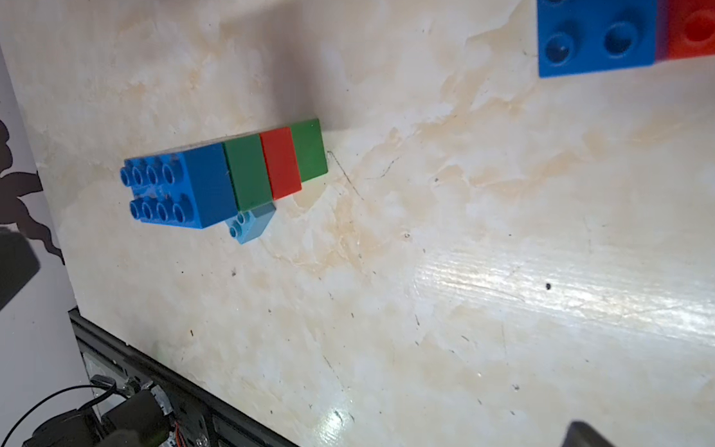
camera range to the surface at (431, 144) ... 217 millimeters
distance from camera to the surface at (584, 356) ... 201 millimeters
camera range to the surface at (501, 393) ... 235 millimeters
farther from viewpoint the surface at (438, 181) vs the surface at (66, 415) ... the surface at (66, 415)
